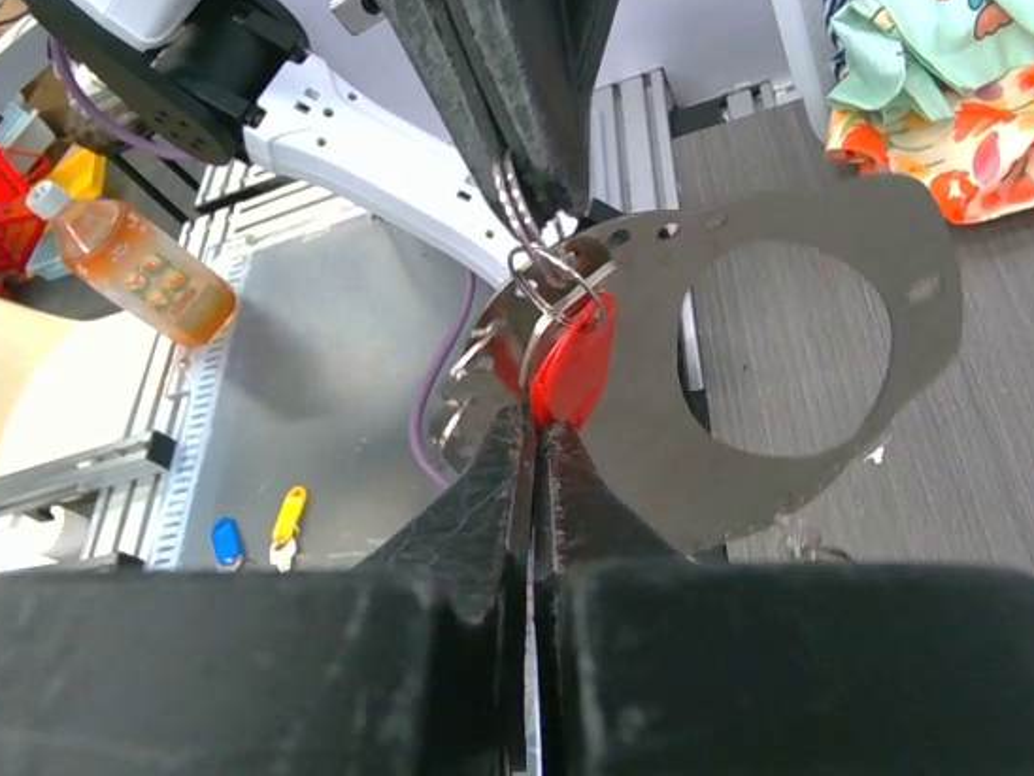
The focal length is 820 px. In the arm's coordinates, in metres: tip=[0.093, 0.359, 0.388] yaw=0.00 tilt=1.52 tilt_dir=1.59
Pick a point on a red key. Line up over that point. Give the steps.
Red key: pixel (570, 378)
Spot straight below the gripper: (816, 755)
Offset right in the picture: about 0.012 m, ignoring height (the point only appears left of the landing spot because of the viewpoint)
Offset up in the picture: about 0.000 m
Picture right, in the arm's axes = (cos(yaw), sin(yaw)) = (cos(0.00), sin(0.00)) = (1.000, 0.000)
Picture up, in the arm's axes = (-sin(yaw), cos(yaw)) = (0.000, 1.000)
Move = offset right * picture right + offset up * picture up = 0.012 * (1.000, 0.000) + 0.000 * (0.000, 1.000) = (0.012, 0.000) m
New position = tip + move = (0.093, 0.359) + (0.012, 0.000) = (0.105, 0.359) m
Distance to move = sqrt(0.012^2 + 0.000^2) = 0.012 m
Already lined up (within 0.02 m)? 0.012 < 0.02, so yes
